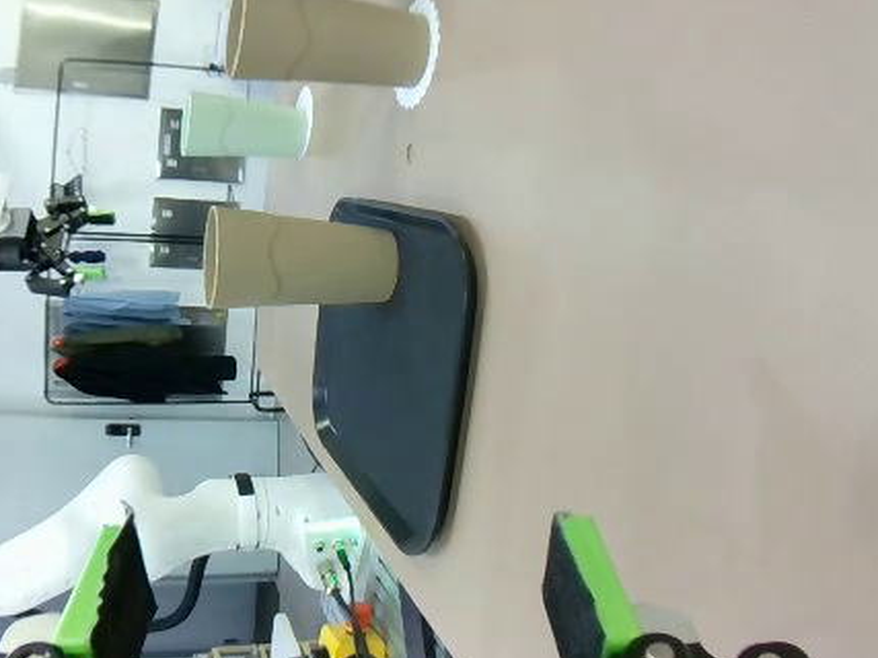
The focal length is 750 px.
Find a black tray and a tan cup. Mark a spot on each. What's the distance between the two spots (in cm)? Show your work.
Black tray: at (393, 360), depth ≈ 63.0 cm
Tan cup: at (288, 31), depth ≈ 53.3 cm
Offset in the image plane ≈ 26.5 cm
Depth offset = 63.0 - 53.3 = 9.7 cm
Total distance = √(offset in the image plane² + depth offset²) = √(26.5² + 9.7²) = 28.2 cm
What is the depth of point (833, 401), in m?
0.23
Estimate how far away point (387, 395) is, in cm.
64.2
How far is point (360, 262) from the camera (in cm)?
61.7
